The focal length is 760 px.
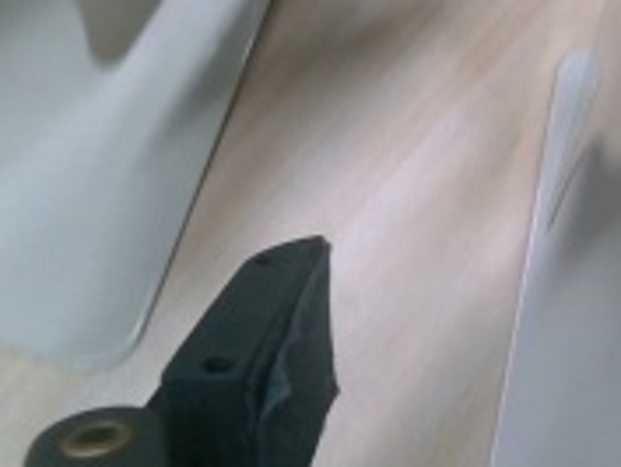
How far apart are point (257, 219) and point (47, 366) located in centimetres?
5.2

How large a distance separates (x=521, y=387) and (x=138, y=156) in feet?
0.326

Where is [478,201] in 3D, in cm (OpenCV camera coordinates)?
(3.9, -0.7, 17.2)

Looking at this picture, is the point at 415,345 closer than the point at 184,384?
No

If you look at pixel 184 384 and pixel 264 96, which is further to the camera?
pixel 264 96

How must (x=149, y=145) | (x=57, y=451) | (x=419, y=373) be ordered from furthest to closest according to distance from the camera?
(x=149, y=145) > (x=419, y=373) > (x=57, y=451)

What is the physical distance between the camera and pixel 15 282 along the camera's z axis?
172mm

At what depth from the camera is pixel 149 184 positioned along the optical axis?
179mm

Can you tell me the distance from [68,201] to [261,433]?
4.85 inches

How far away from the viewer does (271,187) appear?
0.580 ft

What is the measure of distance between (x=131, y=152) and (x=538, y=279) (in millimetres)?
96

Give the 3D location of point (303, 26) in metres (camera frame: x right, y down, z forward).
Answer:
(-0.001, -0.051, 0.193)

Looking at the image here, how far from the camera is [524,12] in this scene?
0.191 meters

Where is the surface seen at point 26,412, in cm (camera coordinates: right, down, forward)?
(-5.5, 3.5, 16.2)

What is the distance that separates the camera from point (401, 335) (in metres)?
0.162

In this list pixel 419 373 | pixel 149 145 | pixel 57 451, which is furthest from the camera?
pixel 149 145

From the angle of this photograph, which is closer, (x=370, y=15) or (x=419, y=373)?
(x=419, y=373)

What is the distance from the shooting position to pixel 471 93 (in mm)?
183

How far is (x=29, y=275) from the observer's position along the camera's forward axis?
0.173 metres

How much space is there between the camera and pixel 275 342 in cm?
7.3

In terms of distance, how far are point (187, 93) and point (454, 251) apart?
7.3 cm

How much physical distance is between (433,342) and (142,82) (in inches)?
3.61

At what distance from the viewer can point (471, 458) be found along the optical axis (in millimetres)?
151
